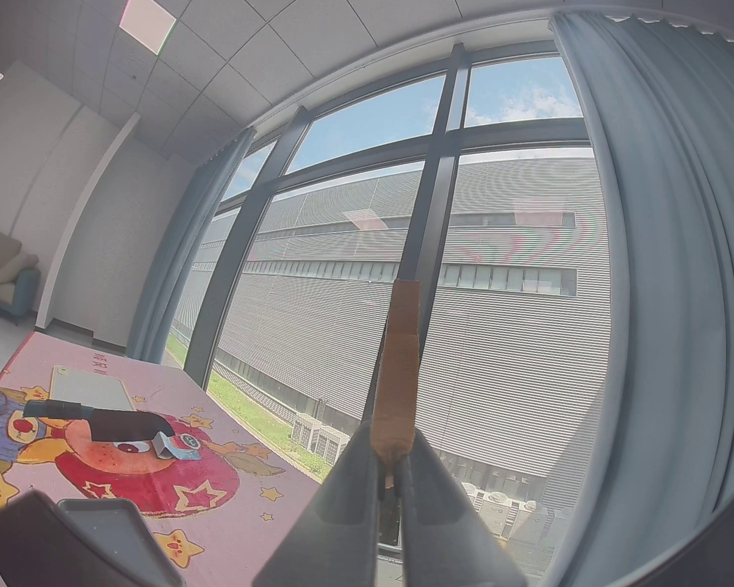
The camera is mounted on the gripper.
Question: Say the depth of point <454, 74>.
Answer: approximately 3.4 feet

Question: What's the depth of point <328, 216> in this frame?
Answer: approximately 4.3 feet

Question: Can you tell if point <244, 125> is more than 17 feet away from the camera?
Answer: no

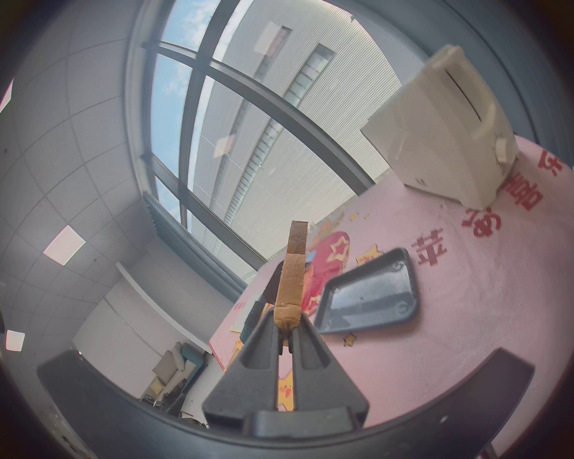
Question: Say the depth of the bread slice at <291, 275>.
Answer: approximately 0.3 feet

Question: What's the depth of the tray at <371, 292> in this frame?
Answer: approximately 0.6 feet

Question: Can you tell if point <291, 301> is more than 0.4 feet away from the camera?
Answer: no

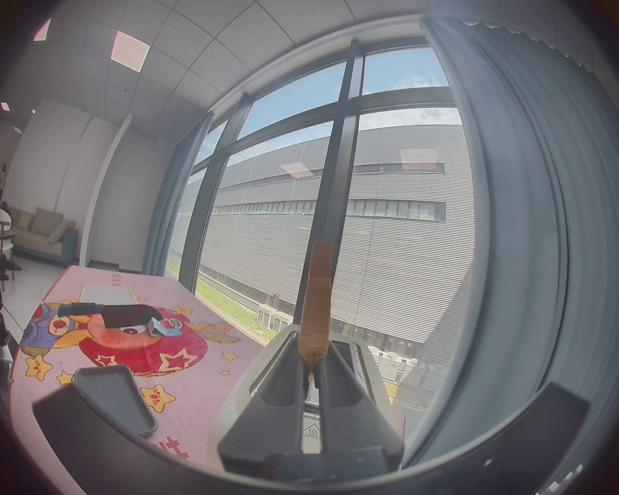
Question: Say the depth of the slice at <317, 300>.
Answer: approximately 0.3 feet

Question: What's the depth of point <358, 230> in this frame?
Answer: approximately 2.5 feet

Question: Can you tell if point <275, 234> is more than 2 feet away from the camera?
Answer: yes

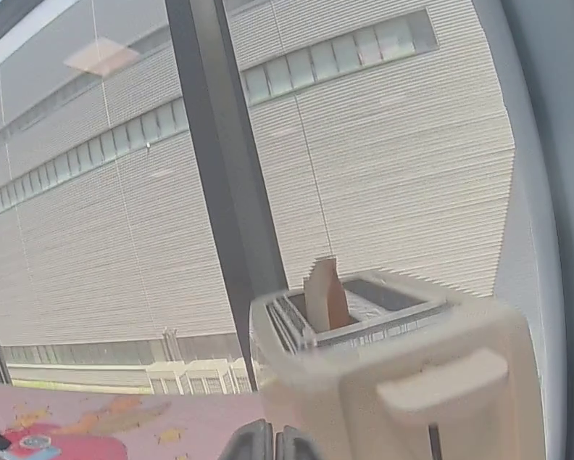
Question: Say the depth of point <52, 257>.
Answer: approximately 3.8 feet

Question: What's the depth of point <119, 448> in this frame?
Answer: approximately 1.3 feet

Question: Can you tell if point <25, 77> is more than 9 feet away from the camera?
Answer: no

